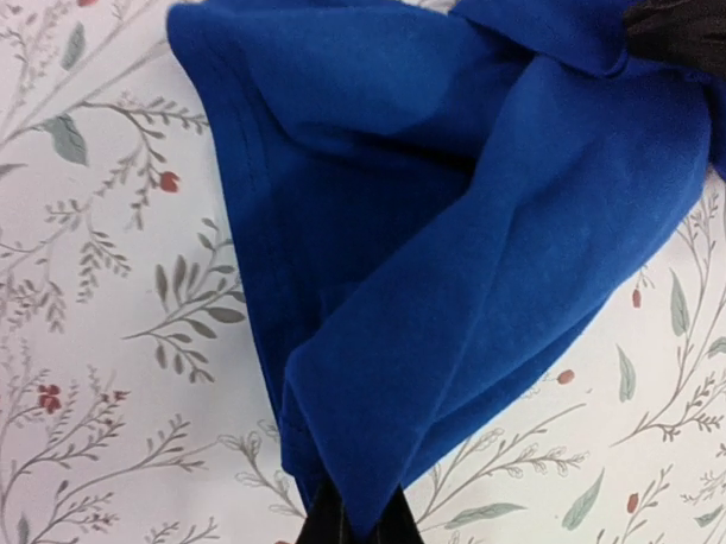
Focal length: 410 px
Measured from the camera, the farther of point (251, 444) and point (479, 360) is point (251, 444).
